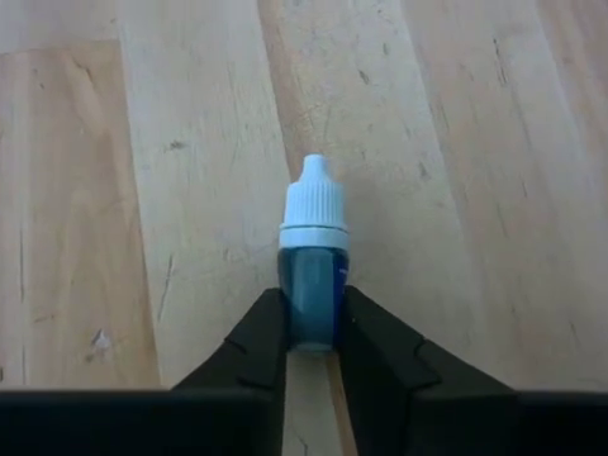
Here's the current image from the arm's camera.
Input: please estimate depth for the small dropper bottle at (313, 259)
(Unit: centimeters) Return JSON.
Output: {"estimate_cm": 9.3}
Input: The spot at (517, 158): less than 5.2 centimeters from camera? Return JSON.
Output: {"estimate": false}
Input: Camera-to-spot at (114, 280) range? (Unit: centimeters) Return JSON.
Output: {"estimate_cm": 10.4}
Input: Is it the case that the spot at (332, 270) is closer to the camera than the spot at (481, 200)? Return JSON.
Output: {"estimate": true}
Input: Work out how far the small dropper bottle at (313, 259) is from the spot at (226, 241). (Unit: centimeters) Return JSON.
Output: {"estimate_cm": 2.8}
